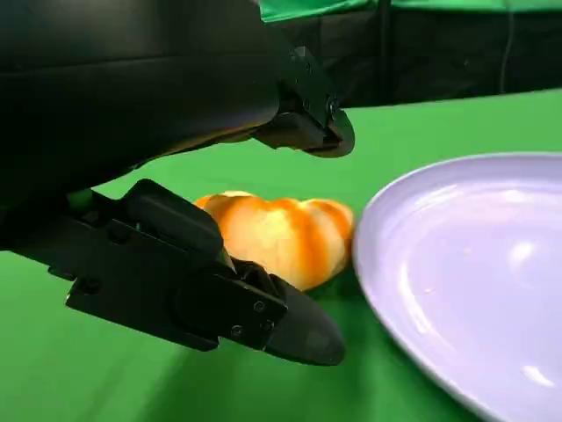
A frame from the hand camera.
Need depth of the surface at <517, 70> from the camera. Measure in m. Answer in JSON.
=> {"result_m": 0.653}
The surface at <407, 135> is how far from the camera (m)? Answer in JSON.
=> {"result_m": 0.349}
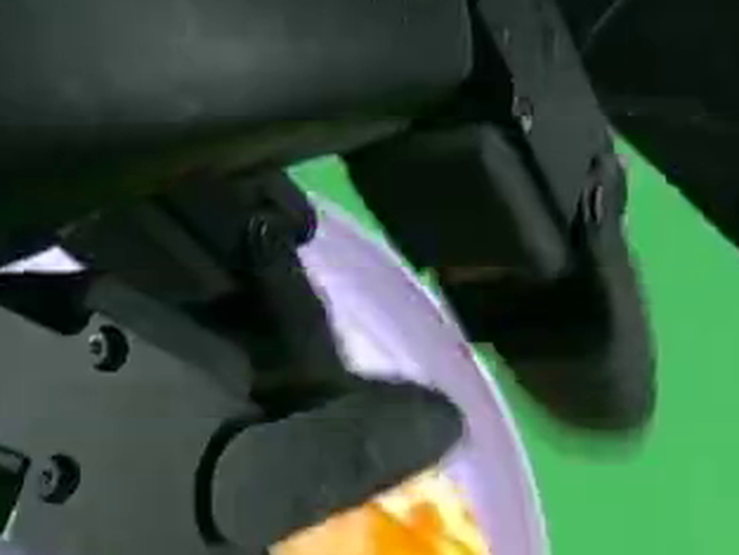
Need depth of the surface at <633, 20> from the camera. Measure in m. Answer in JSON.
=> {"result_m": 0.777}
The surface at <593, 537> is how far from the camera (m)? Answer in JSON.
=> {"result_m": 0.327}
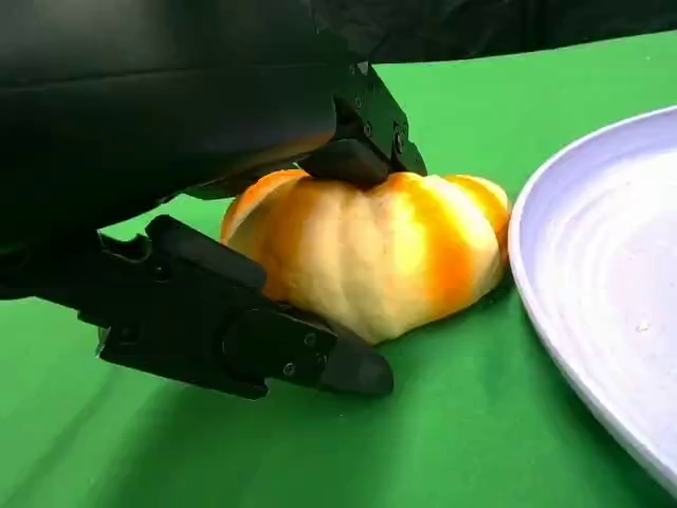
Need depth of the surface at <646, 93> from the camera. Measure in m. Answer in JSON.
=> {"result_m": 0.244}
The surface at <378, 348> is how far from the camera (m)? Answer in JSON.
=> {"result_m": 0.134}
